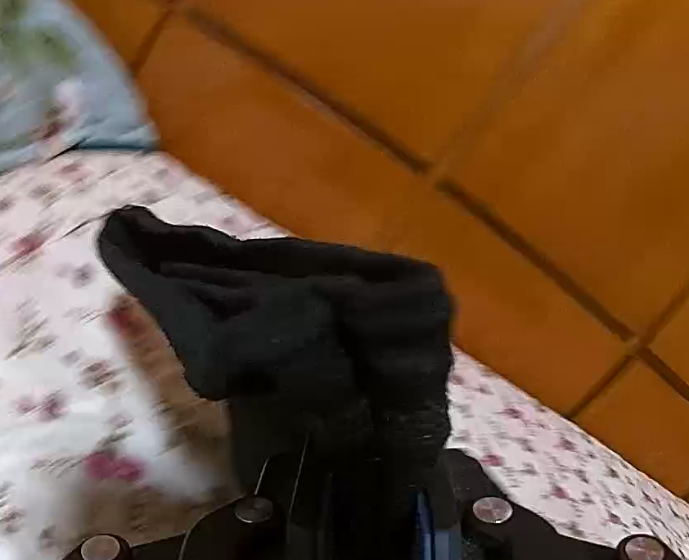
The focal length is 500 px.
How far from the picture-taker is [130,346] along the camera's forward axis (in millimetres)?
282

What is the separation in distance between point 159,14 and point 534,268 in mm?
567

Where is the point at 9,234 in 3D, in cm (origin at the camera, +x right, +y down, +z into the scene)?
(-22.0, -2.8, 27.5)

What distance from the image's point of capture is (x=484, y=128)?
54.5 centimetres

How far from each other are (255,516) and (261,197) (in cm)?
55.0

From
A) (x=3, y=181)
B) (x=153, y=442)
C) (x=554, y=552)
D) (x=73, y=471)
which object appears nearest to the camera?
(x=554, y=552)

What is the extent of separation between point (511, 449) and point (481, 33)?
45.4cm

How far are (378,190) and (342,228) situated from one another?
2.50 inches

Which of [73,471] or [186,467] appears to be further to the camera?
[186,467]

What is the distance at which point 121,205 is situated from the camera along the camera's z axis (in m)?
0.395

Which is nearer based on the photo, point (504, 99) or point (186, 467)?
point (186, 467)

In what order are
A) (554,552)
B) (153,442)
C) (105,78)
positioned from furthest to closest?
(105,78)
(153,442)
(554,552)

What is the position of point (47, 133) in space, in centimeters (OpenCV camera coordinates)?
(-26.8, -12.9, 38.2)

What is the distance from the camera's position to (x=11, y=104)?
0.326 meters

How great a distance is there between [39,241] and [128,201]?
12.0 centimetres

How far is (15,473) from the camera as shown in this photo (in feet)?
0.562

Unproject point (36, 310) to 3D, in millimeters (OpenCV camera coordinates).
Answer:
(-178, 18, 251)

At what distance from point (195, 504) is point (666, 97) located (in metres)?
0.639

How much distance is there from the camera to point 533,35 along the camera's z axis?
497 millimetres

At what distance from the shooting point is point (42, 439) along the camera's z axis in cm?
19.5

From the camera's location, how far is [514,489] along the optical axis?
0.418m

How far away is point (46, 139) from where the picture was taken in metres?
0.380

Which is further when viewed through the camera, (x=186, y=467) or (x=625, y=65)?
(x=625, y=65)
